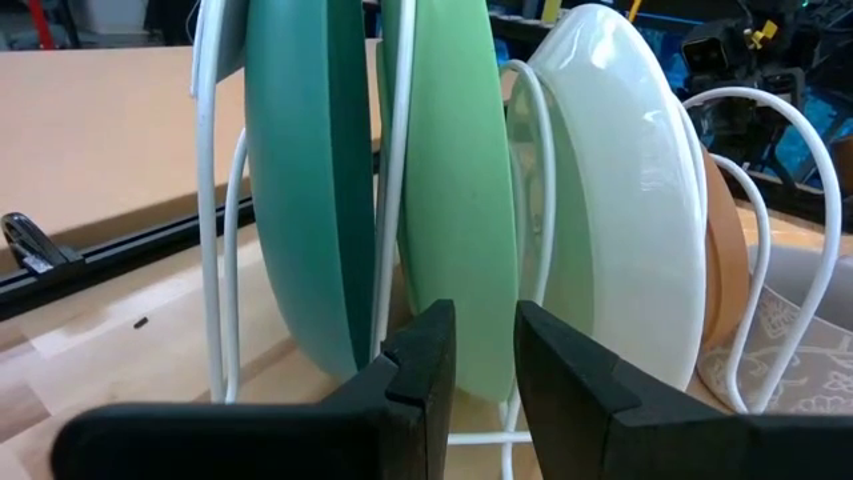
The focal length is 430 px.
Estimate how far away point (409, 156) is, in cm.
15.2
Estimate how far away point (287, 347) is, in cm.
29.3
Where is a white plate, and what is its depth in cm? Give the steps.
Position in the image: (627, 282)
Edges: (557, 201), (697, 192)
Apparent size = √((697 − 557)² + (201 − 192)²) = 140 px
Real size ≈ 5.1 cm
Depth = focal length × real size ÷ apparent size = 430 × 5.1 ÷ 140 = 15.7 cm
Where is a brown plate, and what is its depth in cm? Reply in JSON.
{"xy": [727, 282], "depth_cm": 23.9}
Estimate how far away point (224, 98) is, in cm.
74.2
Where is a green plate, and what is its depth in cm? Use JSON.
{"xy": [307, 66], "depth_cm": 13.2}
